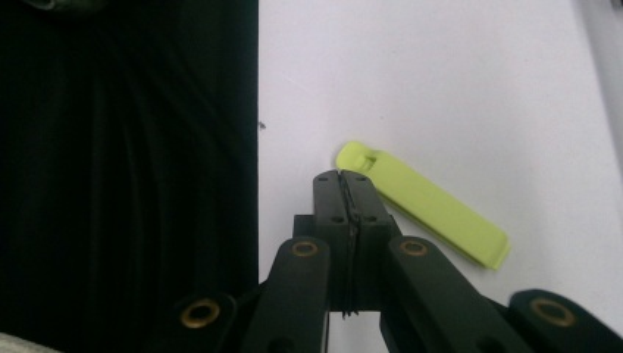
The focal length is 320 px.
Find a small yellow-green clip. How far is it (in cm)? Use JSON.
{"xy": [420, 199], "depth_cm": 11.7}
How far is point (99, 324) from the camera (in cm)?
15.6
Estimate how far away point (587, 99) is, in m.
0.124
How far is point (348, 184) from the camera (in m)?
0.092
